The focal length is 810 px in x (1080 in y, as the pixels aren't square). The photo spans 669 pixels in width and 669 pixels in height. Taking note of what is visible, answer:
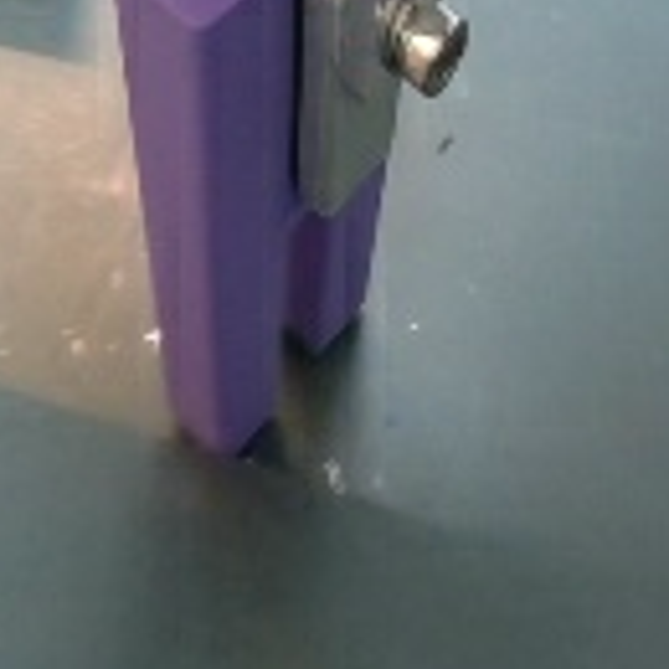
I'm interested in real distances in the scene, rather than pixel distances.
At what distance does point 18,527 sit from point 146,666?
37 millimetres

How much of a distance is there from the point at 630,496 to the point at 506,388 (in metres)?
0.033

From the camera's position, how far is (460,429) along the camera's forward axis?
201 mm

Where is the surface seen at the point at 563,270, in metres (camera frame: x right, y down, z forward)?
(0.061, -0.013, 0.222)

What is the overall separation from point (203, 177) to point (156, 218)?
0.79 inches

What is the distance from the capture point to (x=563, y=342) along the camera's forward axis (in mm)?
213

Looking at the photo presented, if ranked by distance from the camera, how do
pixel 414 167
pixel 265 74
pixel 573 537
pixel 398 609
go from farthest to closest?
pixel 414 167
pixel 573 537
pixel 398 609
pixel 265 74

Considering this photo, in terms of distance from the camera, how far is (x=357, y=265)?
0.652 feet

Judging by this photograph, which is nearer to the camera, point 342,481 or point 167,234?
point 167,234

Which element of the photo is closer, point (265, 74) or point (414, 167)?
point (265, 74)

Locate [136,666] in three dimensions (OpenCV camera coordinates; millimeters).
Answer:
(-29, 36, 116)

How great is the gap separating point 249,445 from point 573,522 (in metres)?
0.076

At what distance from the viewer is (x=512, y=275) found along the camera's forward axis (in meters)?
0.220

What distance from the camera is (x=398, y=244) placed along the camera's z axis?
222 mm

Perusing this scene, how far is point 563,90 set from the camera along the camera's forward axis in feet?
0.819

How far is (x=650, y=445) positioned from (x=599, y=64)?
98 mm

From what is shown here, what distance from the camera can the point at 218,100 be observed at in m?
0.122

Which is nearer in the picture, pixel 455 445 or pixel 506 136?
pixel 455 445

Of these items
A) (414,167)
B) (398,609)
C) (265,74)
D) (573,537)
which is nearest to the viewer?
(265,74)

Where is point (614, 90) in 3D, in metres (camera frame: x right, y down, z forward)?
(0.085, -0.056, 0.251)

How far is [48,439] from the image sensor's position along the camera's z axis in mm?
169

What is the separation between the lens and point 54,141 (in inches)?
8.96

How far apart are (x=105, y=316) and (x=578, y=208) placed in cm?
13.2
